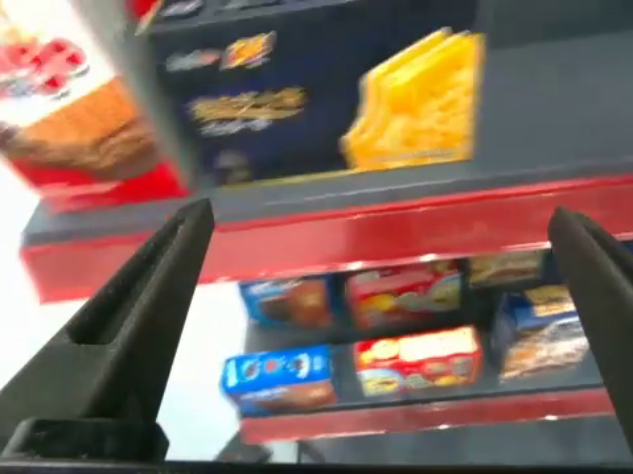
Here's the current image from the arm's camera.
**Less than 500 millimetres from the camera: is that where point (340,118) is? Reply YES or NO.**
YES

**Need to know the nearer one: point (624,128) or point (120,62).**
Going with point (120,62).

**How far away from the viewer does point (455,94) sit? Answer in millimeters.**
Close to 222 millimetres.

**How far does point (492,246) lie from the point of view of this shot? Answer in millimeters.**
266 millimetres, roughly.

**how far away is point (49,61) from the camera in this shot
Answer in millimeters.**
Approximately 215 millimetres.

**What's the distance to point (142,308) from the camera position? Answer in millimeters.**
It's roughly 89 millimetres from the lens.

